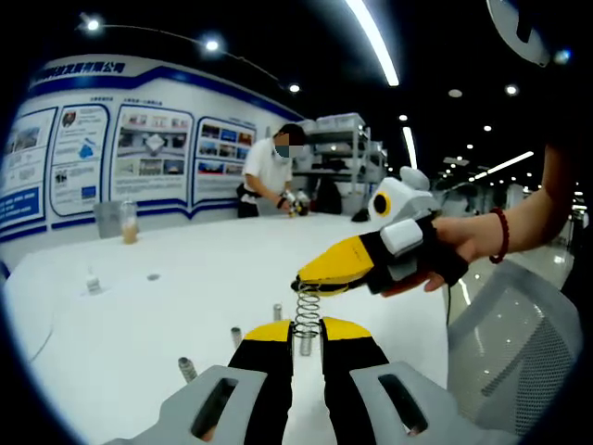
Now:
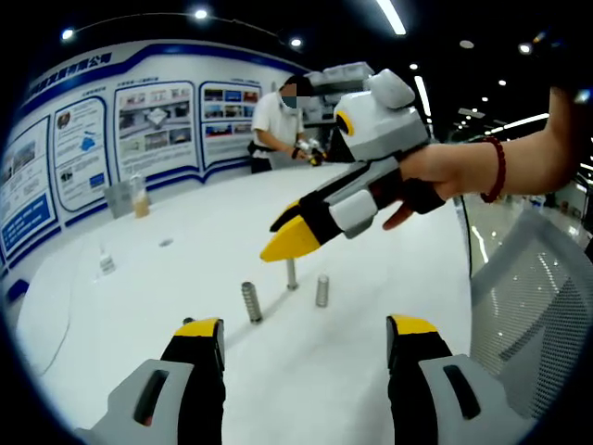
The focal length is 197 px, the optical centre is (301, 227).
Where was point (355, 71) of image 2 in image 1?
[347, 122]
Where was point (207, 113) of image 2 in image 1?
[201, 149]
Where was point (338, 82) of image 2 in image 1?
[330, 133]
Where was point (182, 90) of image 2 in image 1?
[181, 121]
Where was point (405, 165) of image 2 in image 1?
moved
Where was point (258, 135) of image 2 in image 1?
[247, 180]
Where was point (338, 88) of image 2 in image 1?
[329, 138]
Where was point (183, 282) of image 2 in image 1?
[172, 319]
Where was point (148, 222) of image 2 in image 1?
[137, 250]
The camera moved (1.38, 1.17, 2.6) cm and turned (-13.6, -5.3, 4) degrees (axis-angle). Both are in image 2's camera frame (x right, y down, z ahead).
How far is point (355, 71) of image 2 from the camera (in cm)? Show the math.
In image 1: (347, 122)
Lens distortion: too large to triangulate
Depth by eye: about 176.2 cm
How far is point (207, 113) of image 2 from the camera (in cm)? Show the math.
In image 1: (201, 149)
Lens distortion: too large to triangulate
Depth by eye: about 181.6 cm
